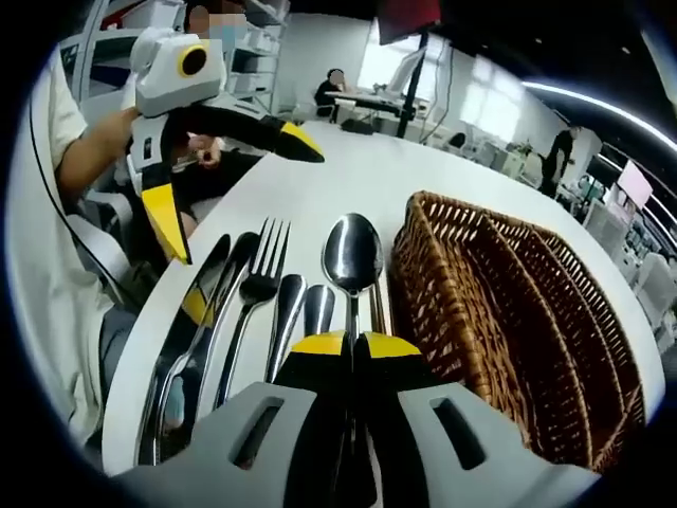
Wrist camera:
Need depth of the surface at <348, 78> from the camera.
307.4cm.
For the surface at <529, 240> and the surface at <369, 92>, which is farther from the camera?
The surface at <369, 92>.
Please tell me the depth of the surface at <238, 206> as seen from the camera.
20.4cm.
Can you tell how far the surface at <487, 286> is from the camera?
17.1cm.
